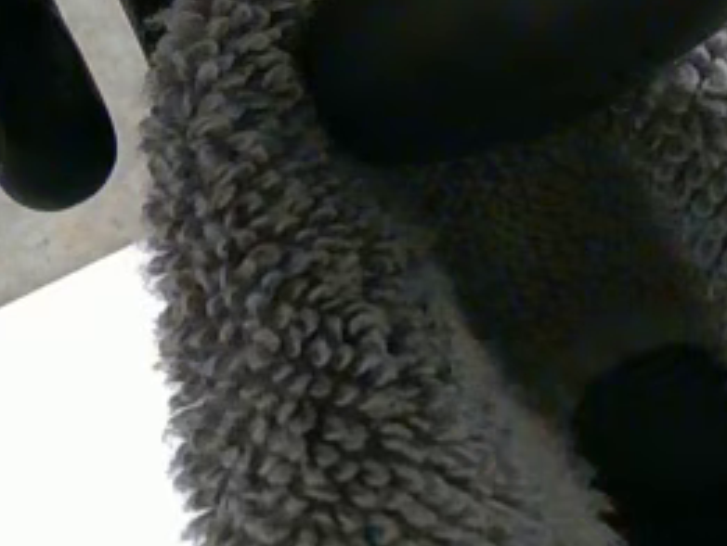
Which of these two is further from the camera: the point at [15, 441], the point at [54, 296]?

The point at [54, 296].

From the camera's point of view, is the point at [149, 408] more than 30 in away?

No.

Let me check the distance from the point at [149, 408] to the point at [54, 296]. Give it in inches. No need to be exact.

~7 in.

Estimate how far from the lens the point at [37, 246] is. Give it in inches. No need to be exact.

~24 in.

I'm checking: the point at [15, 494] further than 12 in from the camera?

Yes.

Measure how far the point at [37, 246] and the point at [15, 441] are from each other. Give it in inches. No need to be exact.

~8 in.

